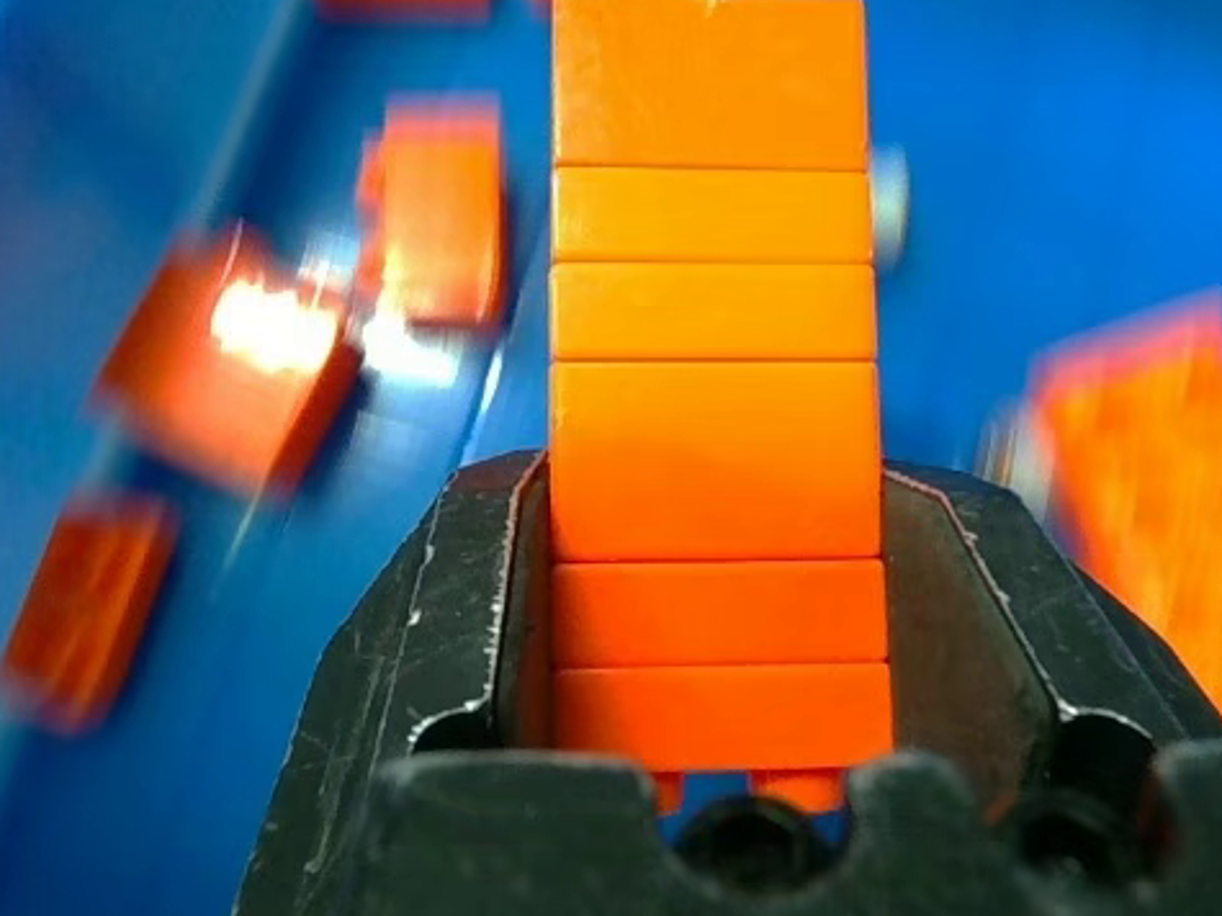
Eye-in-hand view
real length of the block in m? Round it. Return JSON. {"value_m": 0.03}
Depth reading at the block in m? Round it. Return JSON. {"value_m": 0.10}
